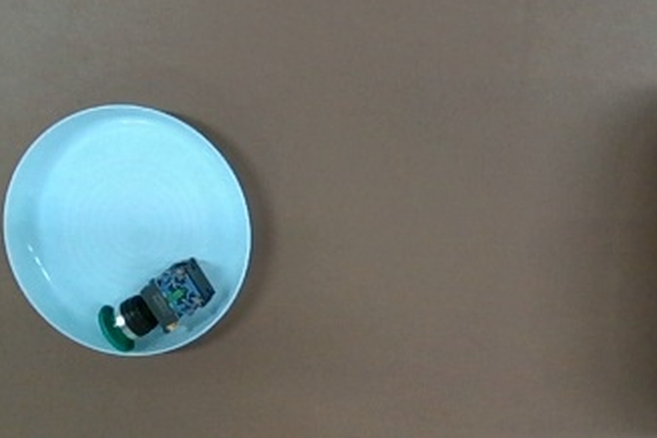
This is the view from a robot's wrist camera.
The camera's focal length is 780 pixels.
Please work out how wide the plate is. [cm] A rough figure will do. 19 centimeters
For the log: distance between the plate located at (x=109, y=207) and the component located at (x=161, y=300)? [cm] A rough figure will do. 9 centimeters
